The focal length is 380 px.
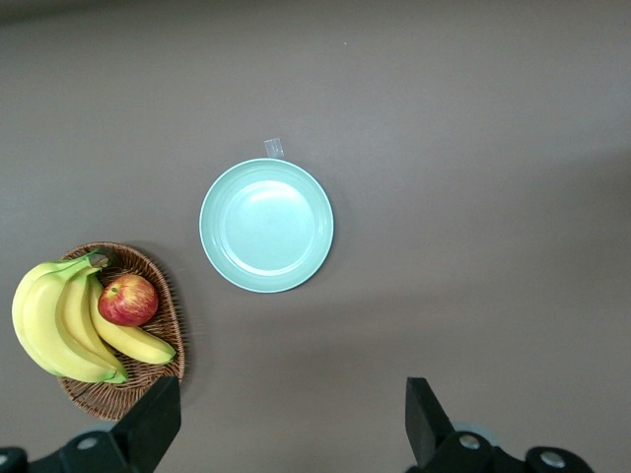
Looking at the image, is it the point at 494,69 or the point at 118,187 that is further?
the point at 118,187

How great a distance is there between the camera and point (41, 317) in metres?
0.487

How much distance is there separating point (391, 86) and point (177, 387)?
53.1cm

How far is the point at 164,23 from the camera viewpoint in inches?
22.65

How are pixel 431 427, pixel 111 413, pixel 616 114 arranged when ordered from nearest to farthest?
pixel 431 427 → pixel 616 114 → pixel 111 413

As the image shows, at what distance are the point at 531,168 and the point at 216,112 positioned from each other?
18.94 inches

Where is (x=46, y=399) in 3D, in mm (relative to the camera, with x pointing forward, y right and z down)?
(622, -446, 261)

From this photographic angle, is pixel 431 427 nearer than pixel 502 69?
Yes

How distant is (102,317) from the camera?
21.40 inches

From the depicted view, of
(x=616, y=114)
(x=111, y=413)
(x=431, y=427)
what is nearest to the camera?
(x=431, y=427)

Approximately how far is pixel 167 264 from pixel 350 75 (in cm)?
40.4

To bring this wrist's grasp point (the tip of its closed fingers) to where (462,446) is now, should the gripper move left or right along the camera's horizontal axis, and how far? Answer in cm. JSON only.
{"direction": "right", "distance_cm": 4.9}

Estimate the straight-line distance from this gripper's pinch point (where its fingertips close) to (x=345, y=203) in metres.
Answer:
0.435

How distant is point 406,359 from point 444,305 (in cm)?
10.1

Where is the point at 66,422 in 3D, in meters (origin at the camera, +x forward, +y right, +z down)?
(0.623, -0.415, 0.299)

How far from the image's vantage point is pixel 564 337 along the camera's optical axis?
1.895ft

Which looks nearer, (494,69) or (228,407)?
(494,69)

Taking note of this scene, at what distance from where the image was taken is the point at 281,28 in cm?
56.8

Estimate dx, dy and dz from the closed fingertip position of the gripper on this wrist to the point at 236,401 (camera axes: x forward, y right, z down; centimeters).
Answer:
(44.3, -12.1, 19.5)

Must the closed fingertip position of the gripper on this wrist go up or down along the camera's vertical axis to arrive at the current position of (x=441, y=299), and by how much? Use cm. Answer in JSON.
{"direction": "down", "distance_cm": 2.7}

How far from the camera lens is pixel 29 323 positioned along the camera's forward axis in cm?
48.5

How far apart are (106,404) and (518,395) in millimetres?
645

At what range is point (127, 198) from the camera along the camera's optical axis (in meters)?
0.594

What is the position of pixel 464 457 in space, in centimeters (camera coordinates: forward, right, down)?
(9.7, 3.8, 5.6)

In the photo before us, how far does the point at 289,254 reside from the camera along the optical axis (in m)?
0.580

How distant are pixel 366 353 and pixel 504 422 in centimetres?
24.1

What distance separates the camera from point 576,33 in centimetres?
54.9
